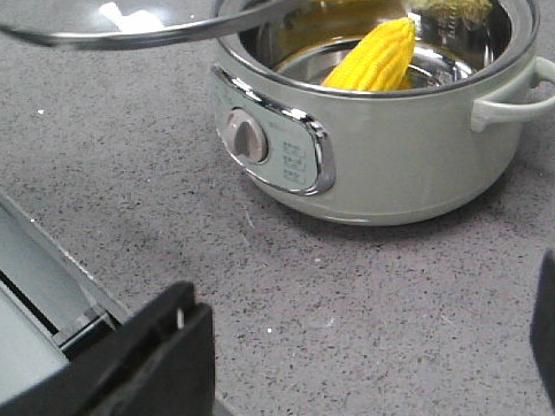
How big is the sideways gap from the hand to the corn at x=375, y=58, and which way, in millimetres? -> 7 right
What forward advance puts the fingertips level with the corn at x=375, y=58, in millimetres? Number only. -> 343
